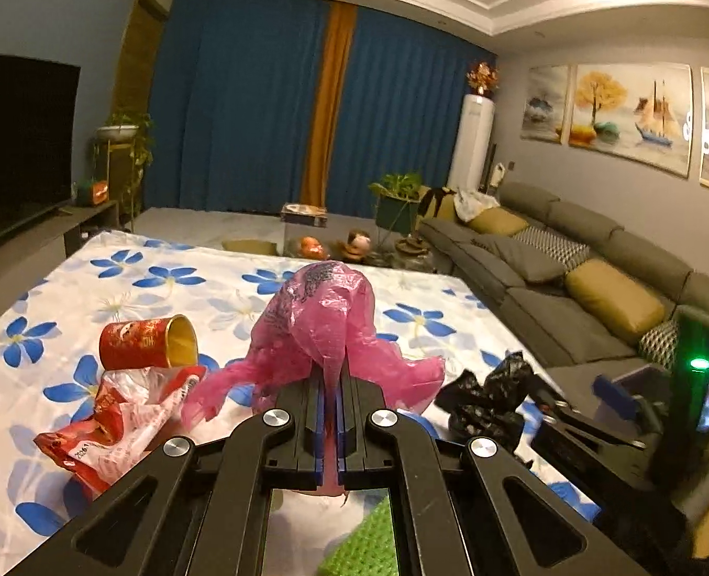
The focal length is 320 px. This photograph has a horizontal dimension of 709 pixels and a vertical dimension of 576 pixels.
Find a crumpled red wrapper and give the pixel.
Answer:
[119,427]

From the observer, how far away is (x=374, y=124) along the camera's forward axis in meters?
3.039

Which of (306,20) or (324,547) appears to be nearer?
(324,547)

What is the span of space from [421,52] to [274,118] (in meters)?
1.772

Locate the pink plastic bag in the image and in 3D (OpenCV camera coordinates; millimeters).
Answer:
[321,332], at (-11, 15, 103)

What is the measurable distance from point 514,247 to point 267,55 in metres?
2.851

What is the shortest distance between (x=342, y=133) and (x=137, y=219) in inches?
87.94

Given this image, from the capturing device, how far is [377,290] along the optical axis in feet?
1.809

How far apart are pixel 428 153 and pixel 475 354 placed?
3.322 m

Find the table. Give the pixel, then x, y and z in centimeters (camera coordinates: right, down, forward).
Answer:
(72,311), at (-37.1, 3.6, 29.9)

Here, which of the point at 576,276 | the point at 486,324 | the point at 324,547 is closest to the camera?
the point at 324,547

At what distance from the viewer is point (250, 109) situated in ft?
8.901

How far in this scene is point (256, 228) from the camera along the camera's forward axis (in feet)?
9.141

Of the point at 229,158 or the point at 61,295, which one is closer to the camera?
the point at 61,295

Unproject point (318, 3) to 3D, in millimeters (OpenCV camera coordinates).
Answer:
(-303, -2909, 2287)

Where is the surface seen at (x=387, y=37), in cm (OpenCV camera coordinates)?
(41.0, -262.0, 259.5)

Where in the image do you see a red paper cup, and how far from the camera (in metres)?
[148,345], 0.220 metres

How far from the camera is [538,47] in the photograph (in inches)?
84.41

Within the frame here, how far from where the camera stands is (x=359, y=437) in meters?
0.080

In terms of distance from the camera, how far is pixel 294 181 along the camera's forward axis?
3155mm

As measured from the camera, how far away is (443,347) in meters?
0.428
